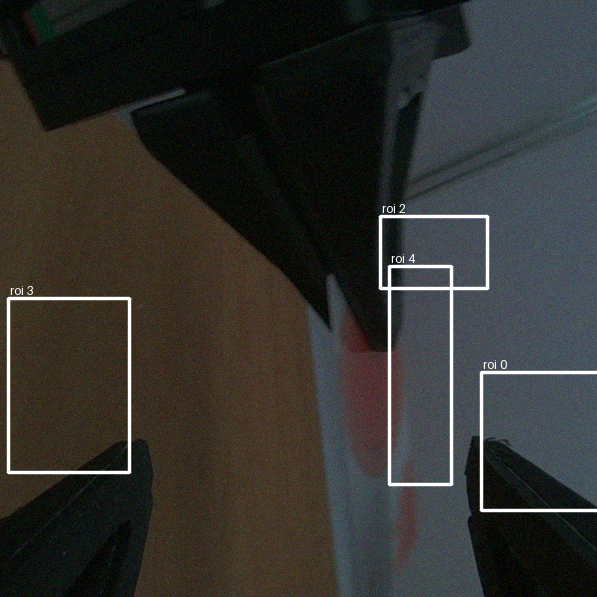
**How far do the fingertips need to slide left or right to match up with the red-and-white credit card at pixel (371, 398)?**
It comes to 0.6 inches to the right.

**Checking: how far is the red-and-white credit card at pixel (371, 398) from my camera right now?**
The red-and-white credit card at pixel (371, 398) sits about 5.0 inches away.

